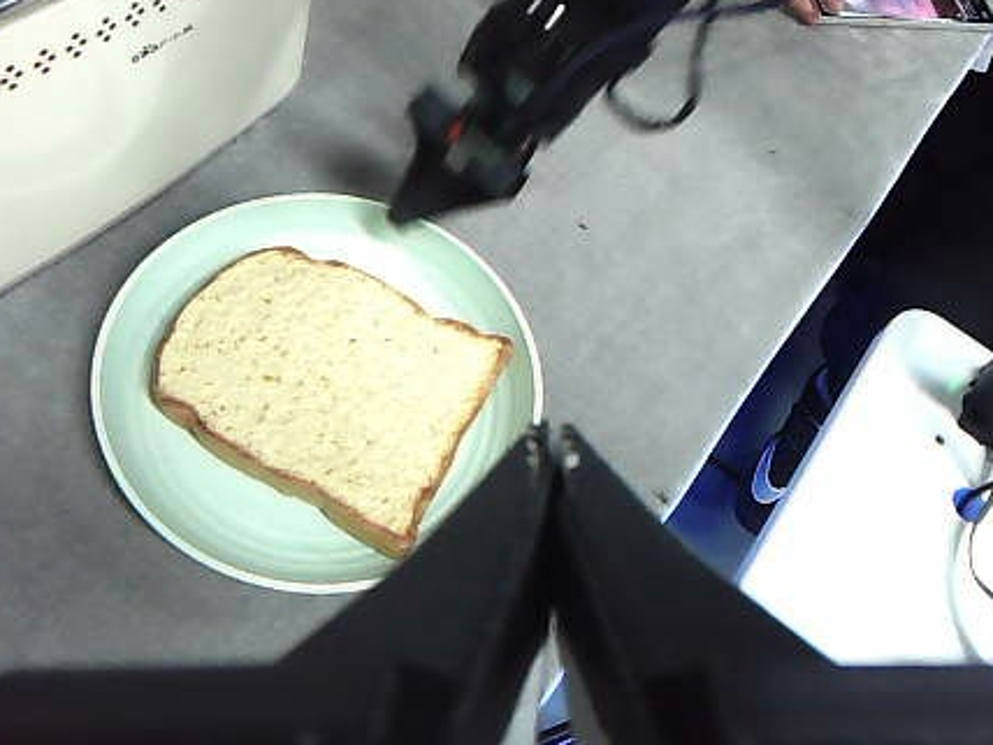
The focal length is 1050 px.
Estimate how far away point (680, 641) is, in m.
0.080
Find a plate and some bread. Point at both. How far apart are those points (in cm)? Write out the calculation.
Plate: at (258, 534), depth ≈ 44.9 cm
Bread: at (305, 372), depth ≈ 49.0 cm
Difference in the image plane ≈ 6.5 cm
Depth difference = 49.0 - 44.9 = 4.1 cm
Straight-line distance = √(difference in the image plane² + depth difference²) = √(6.5² + 4.1²) = 7.7 cm
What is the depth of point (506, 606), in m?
0.088
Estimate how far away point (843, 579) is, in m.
0.516
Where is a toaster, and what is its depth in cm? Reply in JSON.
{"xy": [47, 12], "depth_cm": 36.6}
